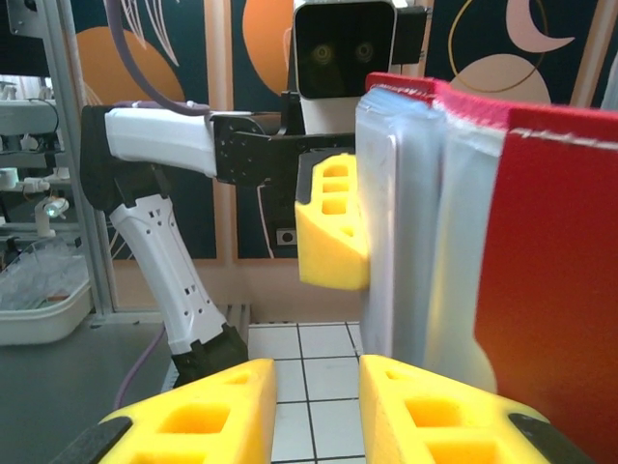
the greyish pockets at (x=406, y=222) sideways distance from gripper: Right 2.1 centimeters.
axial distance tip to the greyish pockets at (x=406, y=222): 1.5 centimeters.
